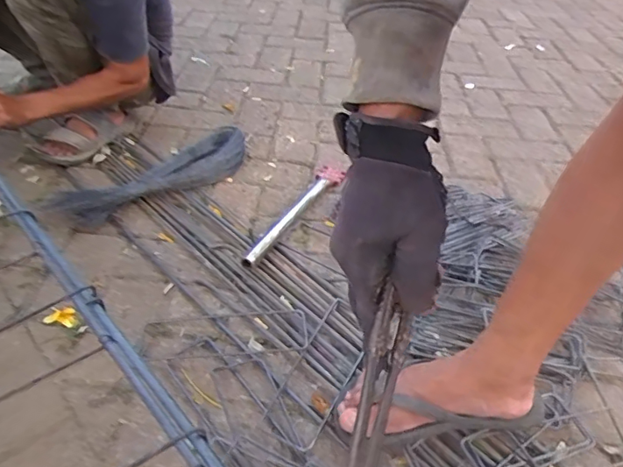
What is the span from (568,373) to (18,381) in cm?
75.2

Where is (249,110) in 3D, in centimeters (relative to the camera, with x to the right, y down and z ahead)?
(-15.5, -30.4, 128.0)

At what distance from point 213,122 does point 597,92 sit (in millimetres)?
1165

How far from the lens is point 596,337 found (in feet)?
2.680

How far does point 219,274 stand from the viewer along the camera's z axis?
82.0cm

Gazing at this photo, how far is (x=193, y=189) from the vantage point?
99.3cm

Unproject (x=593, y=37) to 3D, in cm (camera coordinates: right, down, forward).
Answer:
(103.5, -72.1, 195.2)

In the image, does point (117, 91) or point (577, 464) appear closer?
point (577, 464)

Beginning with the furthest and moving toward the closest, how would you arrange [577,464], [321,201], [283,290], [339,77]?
[339,77], [321,201], [283,290], [577,464]

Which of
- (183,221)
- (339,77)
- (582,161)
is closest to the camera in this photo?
(582,161)

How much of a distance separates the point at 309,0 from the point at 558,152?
4.218ft

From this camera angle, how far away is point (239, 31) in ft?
5.868

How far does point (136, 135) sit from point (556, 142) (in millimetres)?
994

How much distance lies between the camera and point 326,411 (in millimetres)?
661

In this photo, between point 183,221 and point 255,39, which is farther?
point 255,39

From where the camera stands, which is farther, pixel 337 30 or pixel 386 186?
pixel 337 30

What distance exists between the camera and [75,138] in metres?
1.023

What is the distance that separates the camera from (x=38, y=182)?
3.106ft

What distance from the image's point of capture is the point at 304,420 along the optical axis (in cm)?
65.5

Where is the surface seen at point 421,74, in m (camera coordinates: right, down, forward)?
(0.075, -0.108, 0.355)

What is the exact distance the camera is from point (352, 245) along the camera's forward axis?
35.2 cm

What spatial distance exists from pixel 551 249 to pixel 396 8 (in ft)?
1.071

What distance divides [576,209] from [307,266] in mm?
448
